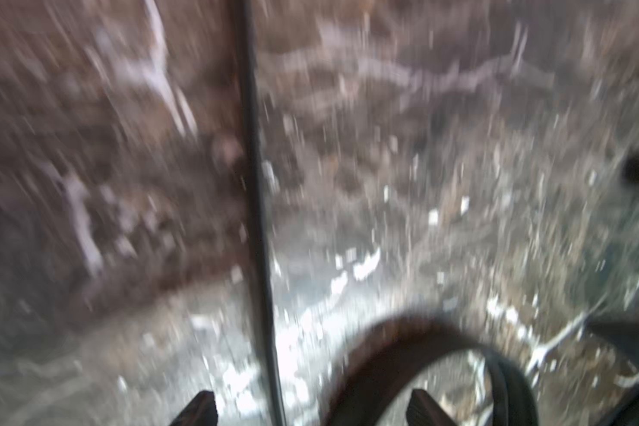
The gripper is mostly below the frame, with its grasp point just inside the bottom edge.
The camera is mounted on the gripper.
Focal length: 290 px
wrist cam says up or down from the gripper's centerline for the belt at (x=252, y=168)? Up.
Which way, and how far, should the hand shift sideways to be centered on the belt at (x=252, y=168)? Left 30 millimeters.
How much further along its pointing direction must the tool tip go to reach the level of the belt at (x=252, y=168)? 90 millimeters.
